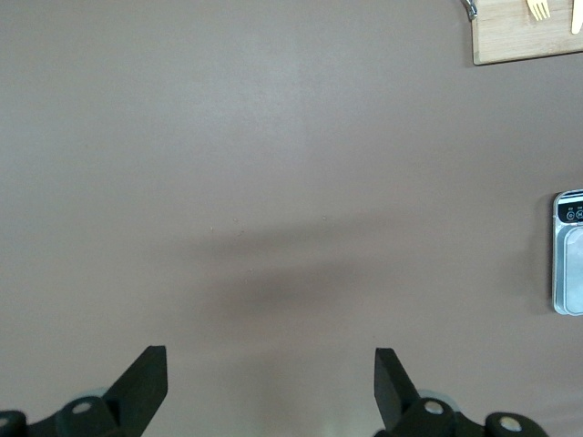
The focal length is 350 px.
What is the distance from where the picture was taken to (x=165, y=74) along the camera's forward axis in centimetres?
49.3

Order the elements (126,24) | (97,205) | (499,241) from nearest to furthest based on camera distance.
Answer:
(126,24) < (97,205) < (499,241)

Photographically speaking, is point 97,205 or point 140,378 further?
point 97,205

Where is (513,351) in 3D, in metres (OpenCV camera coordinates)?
(0.379, 0.224, 0.605)

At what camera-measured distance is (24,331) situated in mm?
564

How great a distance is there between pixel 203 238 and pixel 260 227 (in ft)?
0.296

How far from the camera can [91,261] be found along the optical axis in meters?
0.544

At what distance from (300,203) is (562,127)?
1.356ft

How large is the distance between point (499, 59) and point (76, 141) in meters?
0.620

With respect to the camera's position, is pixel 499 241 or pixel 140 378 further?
pixel 499 241

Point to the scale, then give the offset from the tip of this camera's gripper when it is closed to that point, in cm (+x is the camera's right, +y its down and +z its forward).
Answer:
[569,273], offset (43.6, 1.7, 37.7)

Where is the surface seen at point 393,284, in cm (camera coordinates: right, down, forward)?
(16.0, 10.1, 57.1)

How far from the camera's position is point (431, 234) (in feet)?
1.824

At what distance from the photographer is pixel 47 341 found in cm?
56.9

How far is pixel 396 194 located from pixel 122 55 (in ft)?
1.450

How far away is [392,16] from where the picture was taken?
0.490m

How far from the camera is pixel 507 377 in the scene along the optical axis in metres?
0.615

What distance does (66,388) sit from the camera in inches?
23.13

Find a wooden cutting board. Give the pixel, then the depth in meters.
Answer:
(519, 37), 0.494 meters
